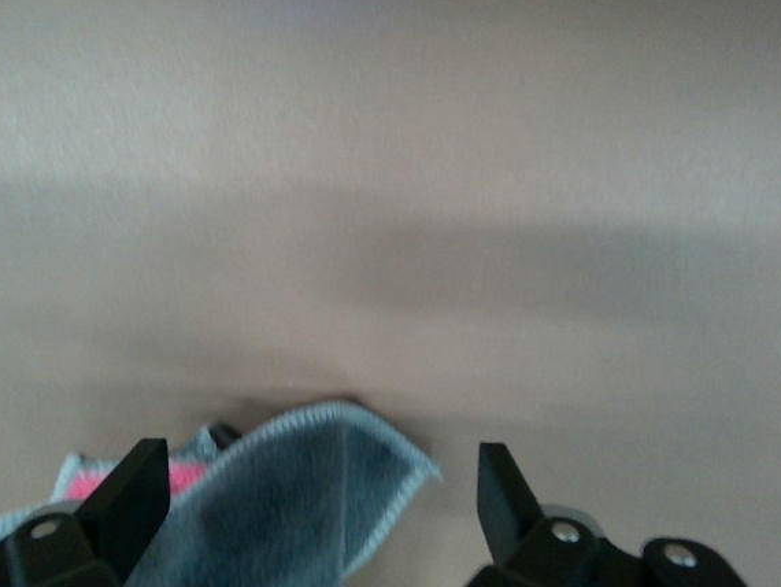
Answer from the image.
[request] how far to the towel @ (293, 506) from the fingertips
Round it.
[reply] Estimated at 1 inch.
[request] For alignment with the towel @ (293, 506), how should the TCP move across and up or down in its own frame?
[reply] Move 1.2 cm to the left and 2.4 cm down.
